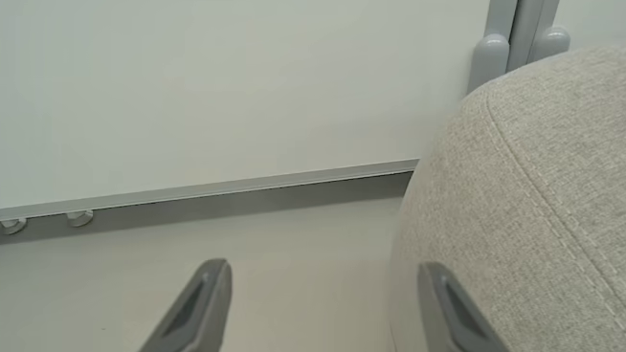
- measured depth of the spot at pixel x=312, y=179: 639 millimeters.
- distance camera to the spot at pixel x=190, y=209: 709 millimeters.
- estimated depth of the spot at pixel x=349, y=302: 553 millimeters.
- distance from camera to the spot at pixel x=256, y=86: 550 millimeters.
